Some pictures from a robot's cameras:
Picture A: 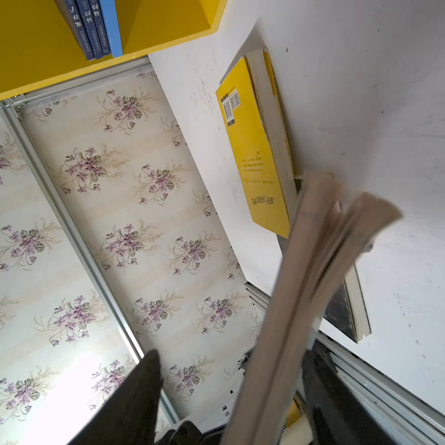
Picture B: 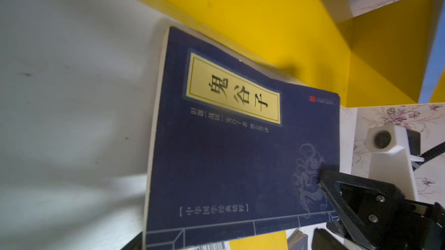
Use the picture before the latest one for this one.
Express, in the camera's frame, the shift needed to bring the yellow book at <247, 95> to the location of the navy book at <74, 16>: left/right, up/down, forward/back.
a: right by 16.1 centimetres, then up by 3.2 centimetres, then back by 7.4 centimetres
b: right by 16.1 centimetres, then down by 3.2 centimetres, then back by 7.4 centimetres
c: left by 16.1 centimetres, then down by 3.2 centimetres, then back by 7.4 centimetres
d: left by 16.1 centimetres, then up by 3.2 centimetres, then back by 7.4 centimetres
d: left by 16.1 centimetres, then up by 3.2 centimetres, then back by 7.4 centimetres
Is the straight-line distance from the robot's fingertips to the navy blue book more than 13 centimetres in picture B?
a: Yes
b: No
b: No
